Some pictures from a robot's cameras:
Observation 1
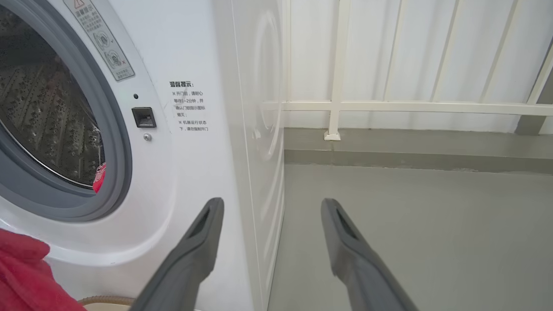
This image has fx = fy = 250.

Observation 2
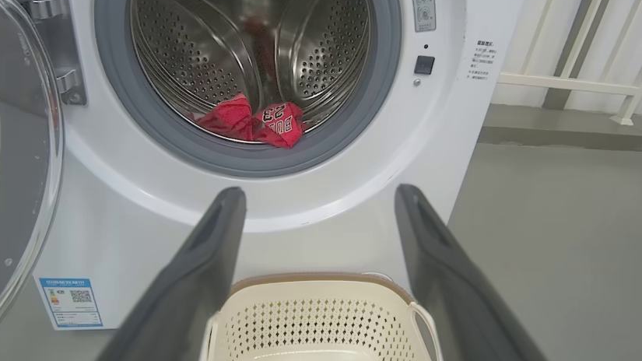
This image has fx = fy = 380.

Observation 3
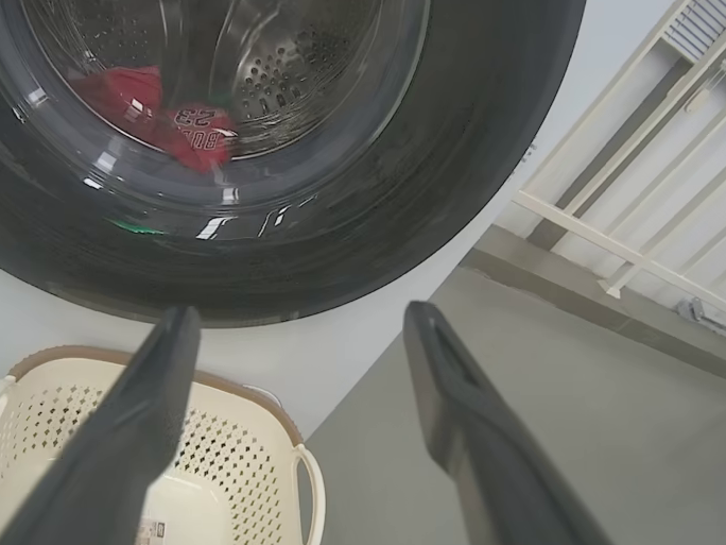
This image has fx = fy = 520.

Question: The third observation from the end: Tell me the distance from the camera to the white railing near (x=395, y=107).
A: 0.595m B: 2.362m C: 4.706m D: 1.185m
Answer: D

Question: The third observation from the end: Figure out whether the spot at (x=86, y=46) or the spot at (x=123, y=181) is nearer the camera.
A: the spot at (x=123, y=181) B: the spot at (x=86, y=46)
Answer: B

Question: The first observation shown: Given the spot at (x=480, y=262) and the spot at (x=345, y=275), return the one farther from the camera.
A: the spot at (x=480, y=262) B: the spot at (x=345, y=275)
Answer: A

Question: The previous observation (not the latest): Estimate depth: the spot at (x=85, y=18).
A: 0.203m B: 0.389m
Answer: B

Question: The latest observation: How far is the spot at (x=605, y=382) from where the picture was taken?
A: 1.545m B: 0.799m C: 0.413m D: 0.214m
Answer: A

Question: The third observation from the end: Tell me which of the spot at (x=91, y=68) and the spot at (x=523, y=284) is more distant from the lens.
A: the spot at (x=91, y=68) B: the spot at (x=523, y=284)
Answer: B

